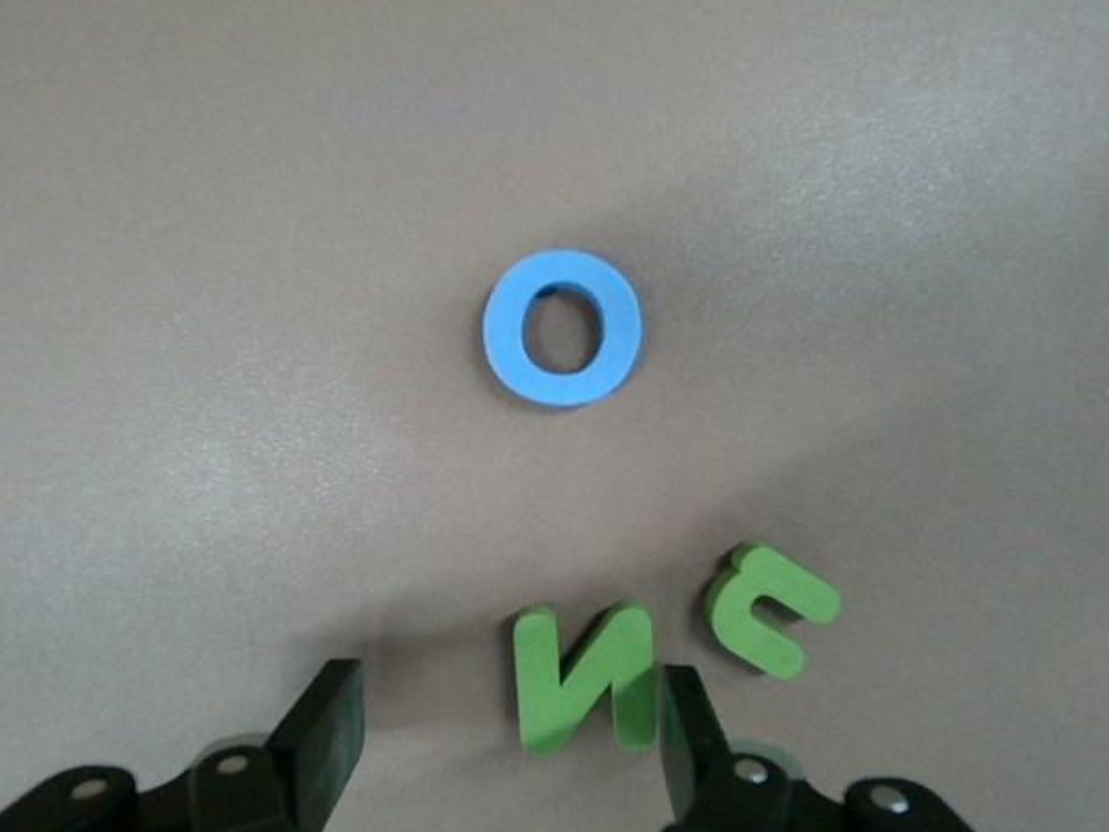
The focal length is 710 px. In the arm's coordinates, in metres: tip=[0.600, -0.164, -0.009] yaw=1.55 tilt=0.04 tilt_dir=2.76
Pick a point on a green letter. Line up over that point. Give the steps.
Green letter: at (615, 657)
Going straight down, the gripper lands at: (510, 713)
Offset right in the image ≈ 0.024 m
Offset up in the image ≈ 0.016 m
Image right, in the arm's axes = (cos(yaw), sin(yaw)) = (cos(1.55), sin(1.55)) = (0.021, 1.000)
Image up, in the arm's axes = (-sin(yaw), cos(yaw)) = (-1.000, 0.021)
Move = offset right × image right + offset up × image up = 0.024 × (0.021, 1.000) + 0.016 × (-1.000, 0.021) = (-0.015, 0.024) m
Goal = tip + move = (0.600, -0.164) + (-0.015, 0.024) = (0.585, -0.140) m
Distance to move = √((-0.015)² + 0.024²) = 0.028 m
Lined up before the move (within 0.02 m)? 0.028 ≥ 0.02, so no
